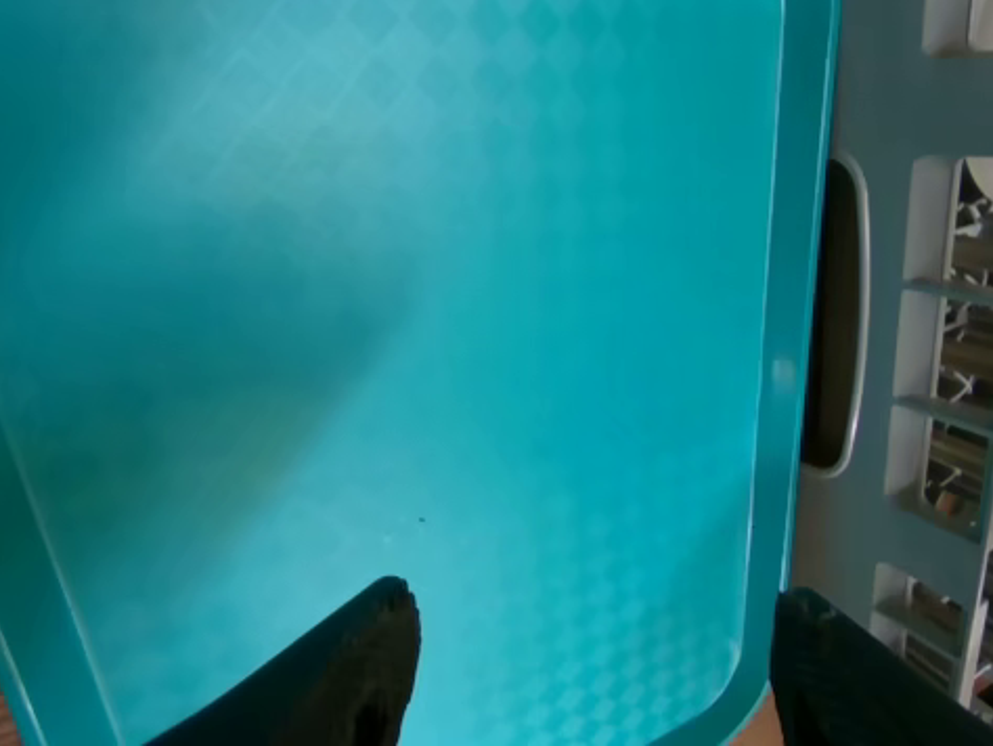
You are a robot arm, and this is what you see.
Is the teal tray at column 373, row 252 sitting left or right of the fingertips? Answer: left
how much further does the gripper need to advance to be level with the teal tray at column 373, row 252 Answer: about 13.6 centimetres
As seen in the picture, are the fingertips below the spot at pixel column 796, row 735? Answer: no
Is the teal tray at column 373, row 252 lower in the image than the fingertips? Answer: no
